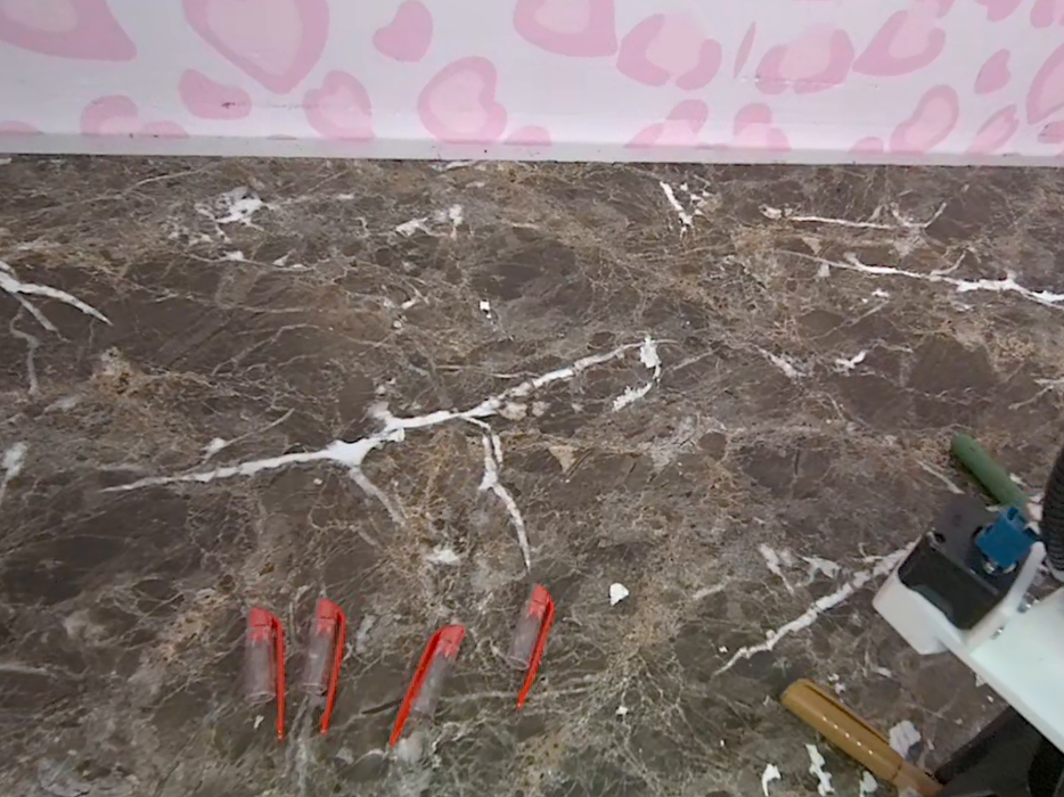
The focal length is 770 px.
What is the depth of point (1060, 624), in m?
0.252
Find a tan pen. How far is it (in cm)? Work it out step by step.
Pixel: (809, 701)
Endpoints: (788, 687), (934, 796)
Apparent size = √((934 − 788)² + (796 − 687)²) = 182 px
Physical size ≈ 7.9 cm
Distance from the camera = focal length × physical size ÷ apparent size = 770 × 7.9 ÷ 182 = 33.4 cm
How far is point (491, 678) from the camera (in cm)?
33.1
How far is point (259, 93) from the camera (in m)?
0.463
